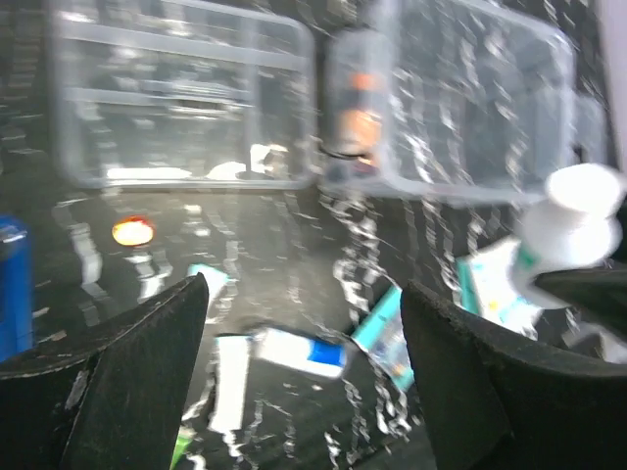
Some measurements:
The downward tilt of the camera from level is 65 degrees.
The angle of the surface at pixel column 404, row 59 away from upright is 90 degrees.
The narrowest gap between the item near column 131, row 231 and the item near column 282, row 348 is 12.2 cm.
